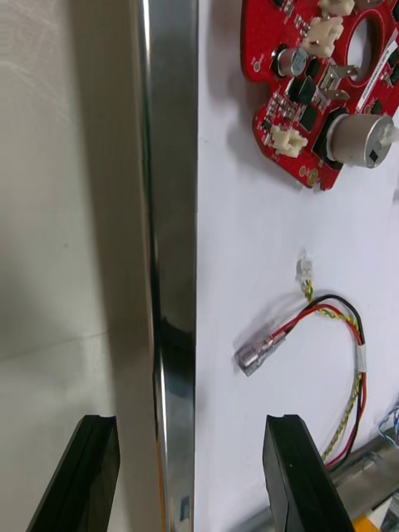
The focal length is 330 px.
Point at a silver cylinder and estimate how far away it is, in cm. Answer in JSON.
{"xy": [348, 139], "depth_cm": 10.2}
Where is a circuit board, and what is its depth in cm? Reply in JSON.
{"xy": [263, 30], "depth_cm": 8.2}
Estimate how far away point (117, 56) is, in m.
0.082
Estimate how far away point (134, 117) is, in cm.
9.0
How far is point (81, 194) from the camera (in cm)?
9.0
